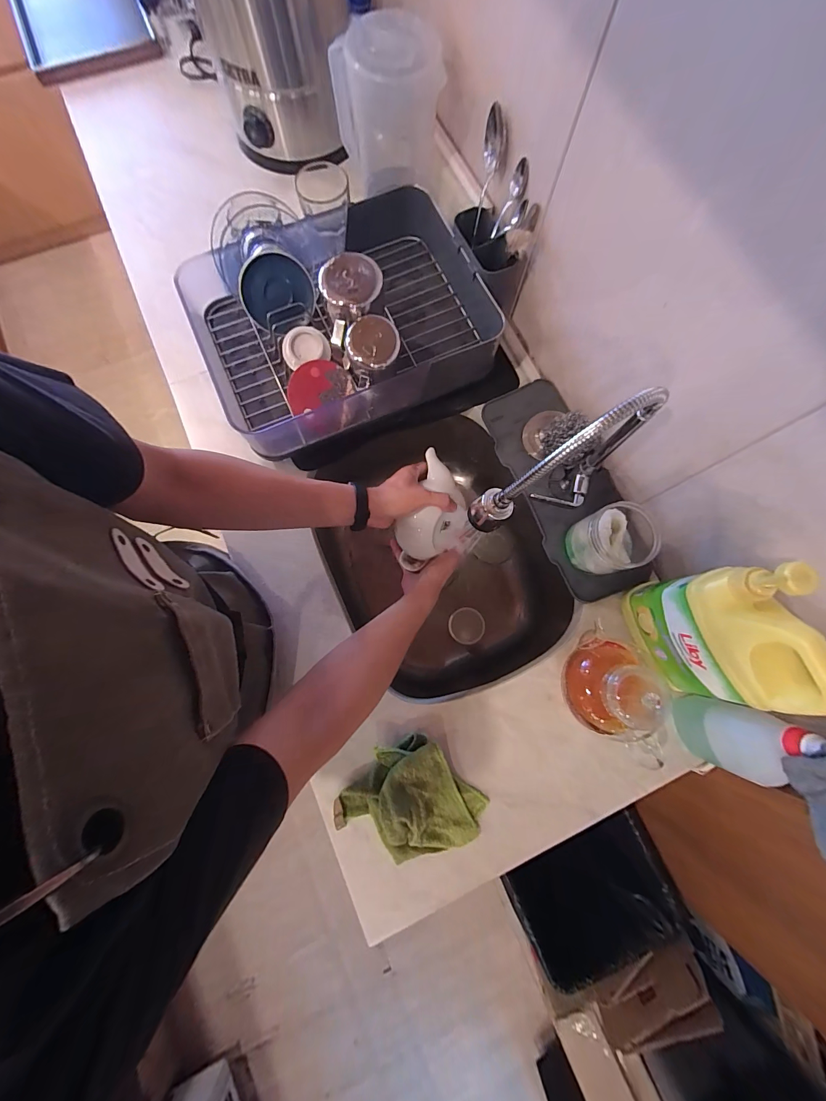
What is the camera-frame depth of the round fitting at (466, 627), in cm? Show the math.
Edge pixels: (466, 607), (466, 646)
True size across the line of sight ~ 8.0 cm
Size in the image = 646 - 607 = 39 px
Focal length ~ 370 px
Distance = focal length * true size / size in the image = 370 * 8.0 / 39 = 75.9 cm
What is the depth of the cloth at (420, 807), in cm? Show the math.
Edge pixels: (376, 750), (474, 839)
True size across the line of sight ~ 17.3 cm
Size in the image = sqrt((474 - 376)**2 + (839 - 750)**2) = 132 px
Distance = focal length * true size / size in the image = 370 * 17.3 / 132 = 48.5 cm
